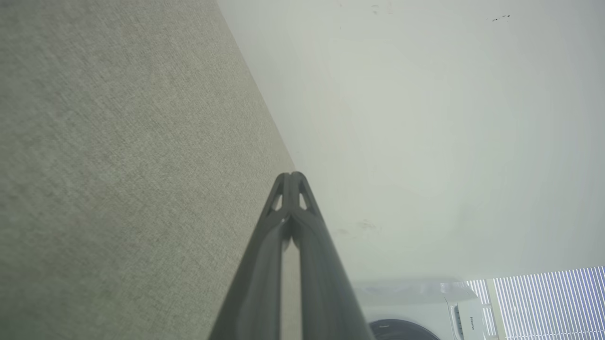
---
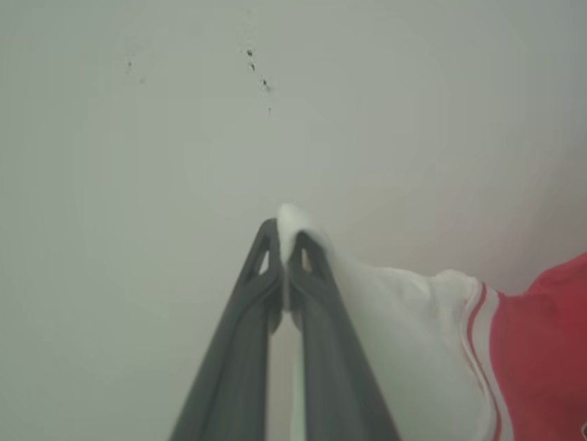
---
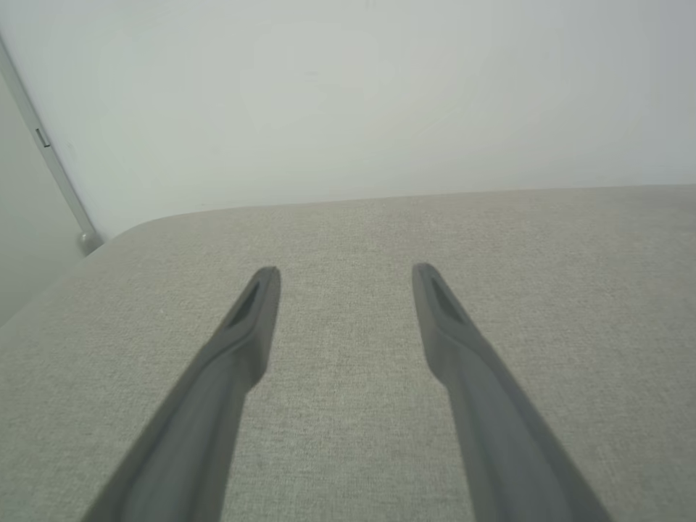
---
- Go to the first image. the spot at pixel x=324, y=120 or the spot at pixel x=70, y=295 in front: spot at pixel x=70, y=295
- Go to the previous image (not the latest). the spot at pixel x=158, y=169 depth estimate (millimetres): 354
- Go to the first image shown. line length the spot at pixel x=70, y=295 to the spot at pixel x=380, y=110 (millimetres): 641
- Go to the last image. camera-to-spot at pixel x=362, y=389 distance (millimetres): 236
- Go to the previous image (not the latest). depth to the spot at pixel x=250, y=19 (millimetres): 341
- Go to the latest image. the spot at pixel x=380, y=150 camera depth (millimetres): 657
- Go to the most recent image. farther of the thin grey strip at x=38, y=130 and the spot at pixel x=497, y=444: thin grey strip at x=38, y=130
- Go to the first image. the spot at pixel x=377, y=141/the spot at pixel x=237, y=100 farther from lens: spot at pixel x=377, y=141
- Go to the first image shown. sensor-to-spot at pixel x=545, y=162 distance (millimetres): 645
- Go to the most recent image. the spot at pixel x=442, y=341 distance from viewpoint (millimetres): 82
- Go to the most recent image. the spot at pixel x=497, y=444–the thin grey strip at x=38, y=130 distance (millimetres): 960
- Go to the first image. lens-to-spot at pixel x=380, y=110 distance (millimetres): 620
